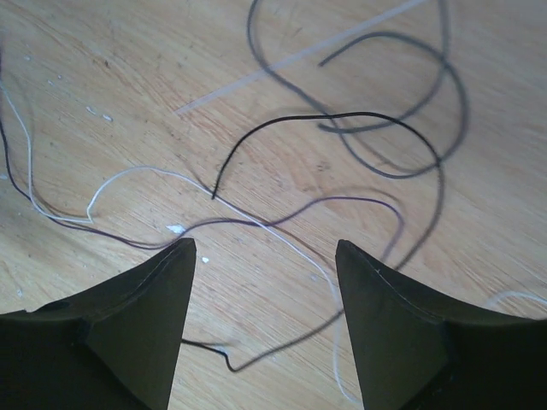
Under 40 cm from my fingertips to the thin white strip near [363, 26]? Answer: Yes
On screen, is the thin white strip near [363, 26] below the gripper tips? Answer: No
